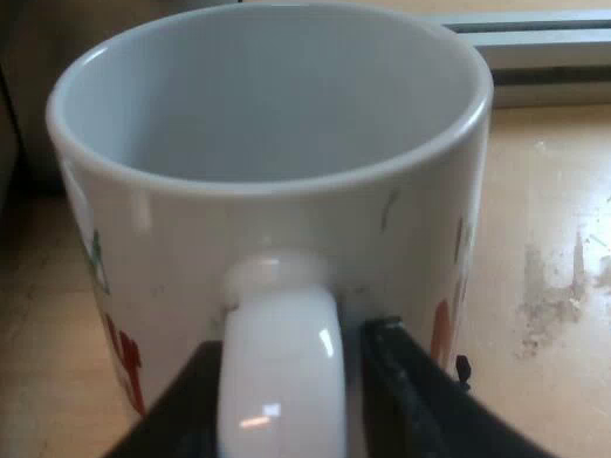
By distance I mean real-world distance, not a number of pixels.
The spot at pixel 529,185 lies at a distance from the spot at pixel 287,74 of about 0.136 m.
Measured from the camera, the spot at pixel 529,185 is 0.268 m away.
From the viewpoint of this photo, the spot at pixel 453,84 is 0.140 m away.
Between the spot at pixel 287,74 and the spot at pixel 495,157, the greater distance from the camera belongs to the spot at pixel 495,157.
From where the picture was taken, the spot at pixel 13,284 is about 0.225 m away.
